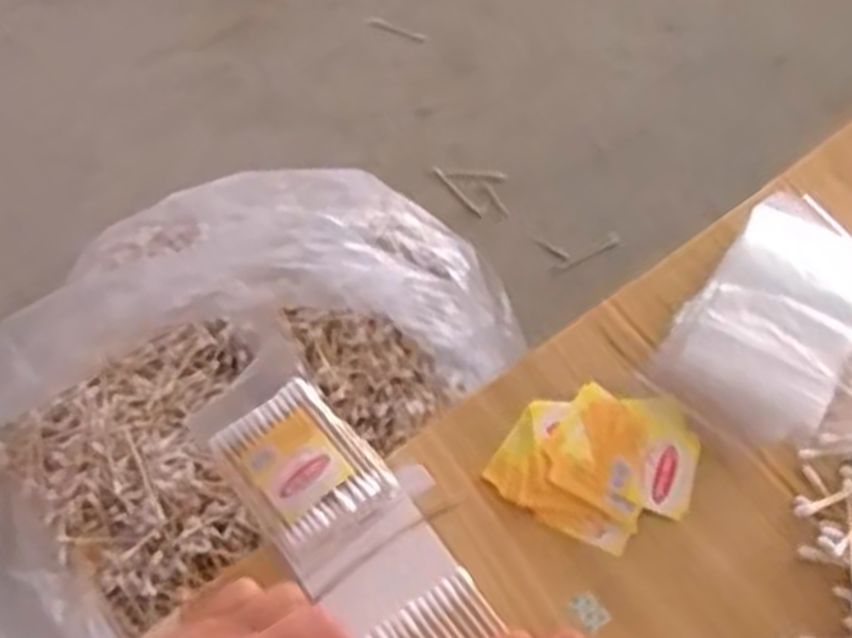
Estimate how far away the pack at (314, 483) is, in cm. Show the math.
Opposite edges: (262, 403), (353, 527)
Actual span ≈ 7.0 cm
Apparent span = √((353 - 262)² + (527 - 403)²) = 154 px
Focal length ≈ 1020 px
Depth = focal length × actual span / apparent span = 1020 × 7.0 / 154 = 46.4 cm
